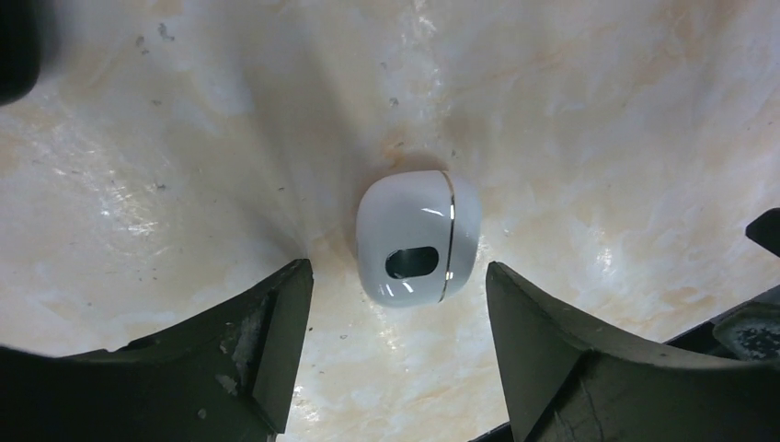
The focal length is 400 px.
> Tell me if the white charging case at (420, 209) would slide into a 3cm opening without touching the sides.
no
